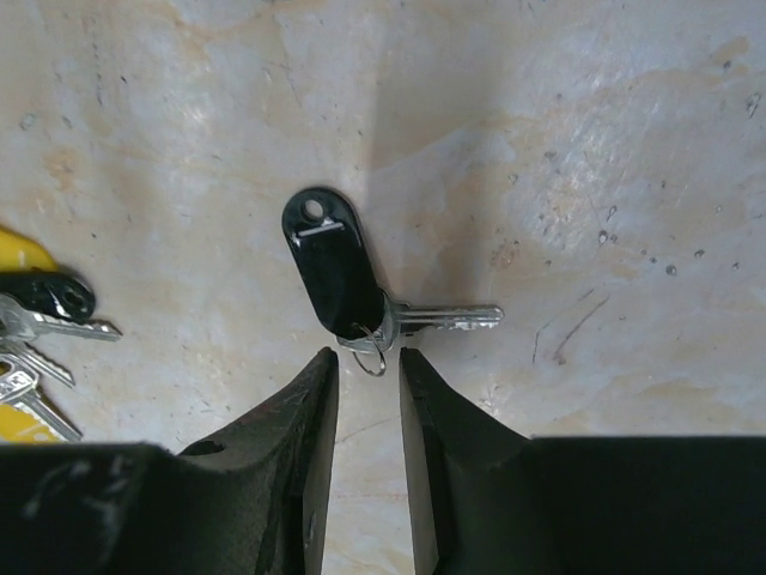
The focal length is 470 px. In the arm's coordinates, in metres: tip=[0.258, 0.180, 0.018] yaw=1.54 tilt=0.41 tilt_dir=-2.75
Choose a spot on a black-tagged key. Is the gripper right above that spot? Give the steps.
Black-tagged key: pixel (332, 270)
Going straight down, the gripper lands at: (373, 347)
Error right in the image ~ -0.012 m
Error up in the image ~ 0.028 m
Image right, in the arm's axes = (cos(yaw), sin(yaw)) = (cos(1.54), sin(1.54)) = (0.031, 1.000)
Image up, in the arm's axes = (-sin(yaw), cos(yaw)) = (-1.000, 0.031)
Move = error right * image right + error up * image up = -0.012 * (0.031, 1.000) + 0.028 * (-1.000, 0.031) = (-0.028, -0.011) m
Goal = tip + move = (0.258, 0.180) + (-0.028, -0.011) = (0.230, 0.169) m
Distance to move = sqrt((-0.028)**2 + (-0.011)**2) = 0.030 m
Lined up (within 0.02 m)? 0.030 >= 0.02, so no
